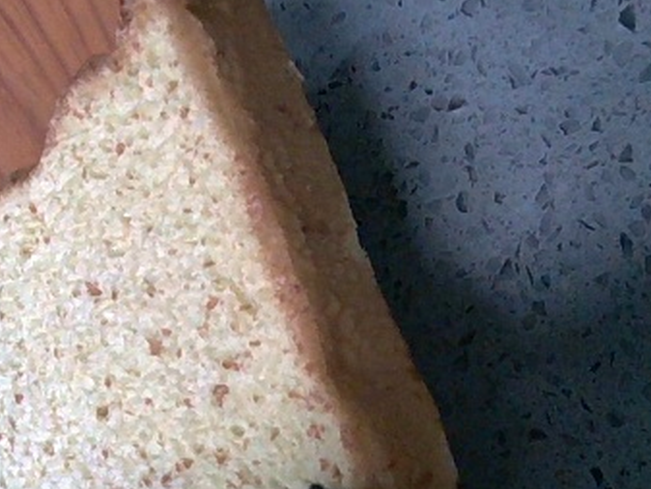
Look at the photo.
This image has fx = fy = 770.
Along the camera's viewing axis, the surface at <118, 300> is 11 cm out.
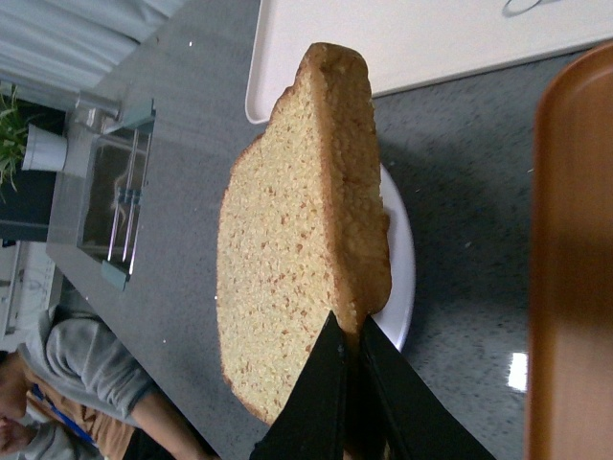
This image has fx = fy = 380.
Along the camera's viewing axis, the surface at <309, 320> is 11 cm out.
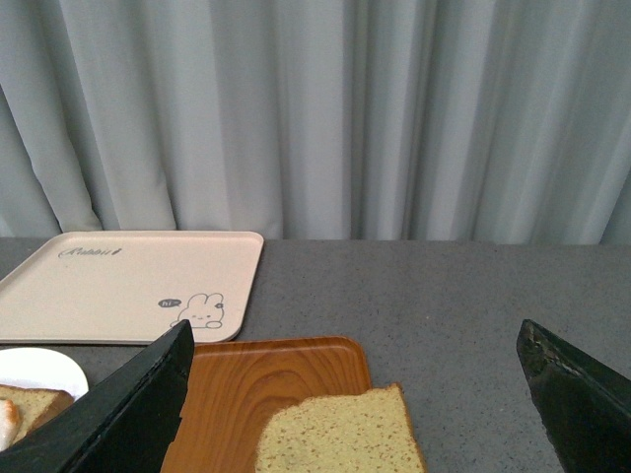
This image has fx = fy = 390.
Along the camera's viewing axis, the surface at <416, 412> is 40 cm out.
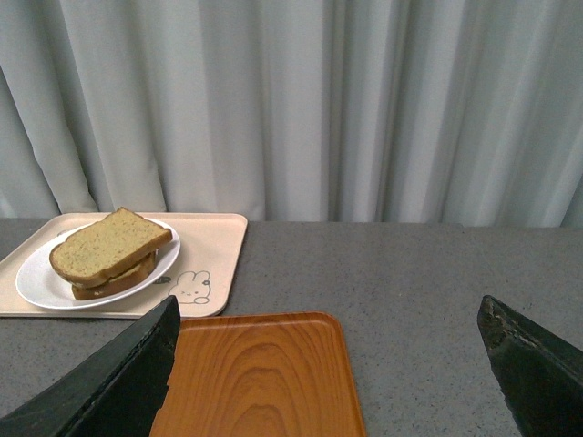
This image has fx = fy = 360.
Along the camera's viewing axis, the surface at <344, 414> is 36 cm out.
